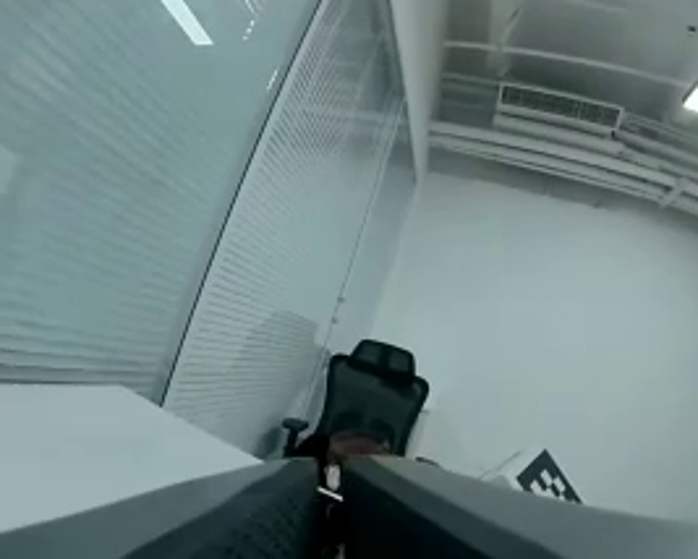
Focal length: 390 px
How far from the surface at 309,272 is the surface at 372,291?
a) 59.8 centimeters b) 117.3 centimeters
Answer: b) 117.3 centimeters
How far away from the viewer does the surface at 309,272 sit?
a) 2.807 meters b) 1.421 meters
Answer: b) 1.421 meters
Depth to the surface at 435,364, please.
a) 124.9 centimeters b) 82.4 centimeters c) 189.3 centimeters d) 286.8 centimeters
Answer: d) 286.8 centimeters
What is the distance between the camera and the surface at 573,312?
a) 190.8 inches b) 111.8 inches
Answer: b) 111.8 inches
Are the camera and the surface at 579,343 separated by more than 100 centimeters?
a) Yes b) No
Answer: a) Yes
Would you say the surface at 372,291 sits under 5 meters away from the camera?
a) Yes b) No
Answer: a) Yes
